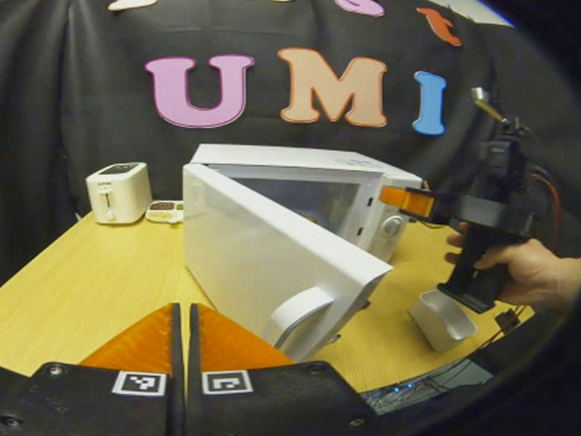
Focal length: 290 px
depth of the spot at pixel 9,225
Roughly 46.7 centimetres from the viewpoint.
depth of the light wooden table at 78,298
Roughly 33.2 centimetres from the viewpoint.
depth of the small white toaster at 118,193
Roughly 55.6 centimetres from the viewpoint.
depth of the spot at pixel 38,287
Roughly 31.4 centimetres from the viewpoint.
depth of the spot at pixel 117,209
Roughly 57.7 centimetres from the viewpoint.
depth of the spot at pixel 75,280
Roughly 36.8 centimetres from the viewpoint.
